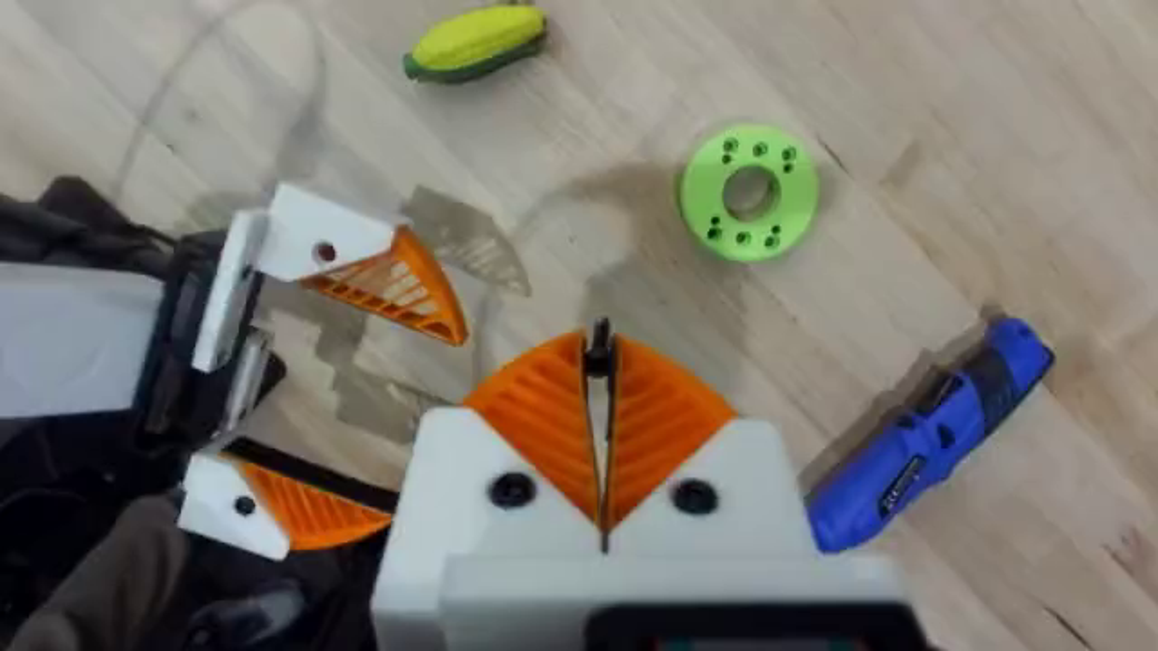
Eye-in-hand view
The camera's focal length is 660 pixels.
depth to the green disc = 43.3 centimetres
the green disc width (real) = 8.7 centimetres
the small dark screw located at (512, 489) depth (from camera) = 14.4 centimetres
